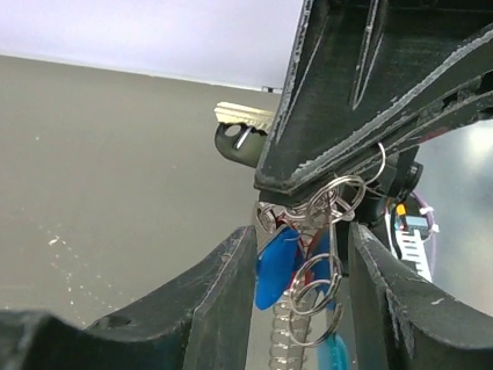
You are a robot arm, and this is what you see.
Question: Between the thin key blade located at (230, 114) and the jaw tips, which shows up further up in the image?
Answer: the thin key blade located at (230, 114)

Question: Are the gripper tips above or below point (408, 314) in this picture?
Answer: above

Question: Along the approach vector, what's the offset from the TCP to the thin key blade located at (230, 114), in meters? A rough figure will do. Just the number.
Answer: 0.04

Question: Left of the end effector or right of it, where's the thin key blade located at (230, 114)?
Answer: left

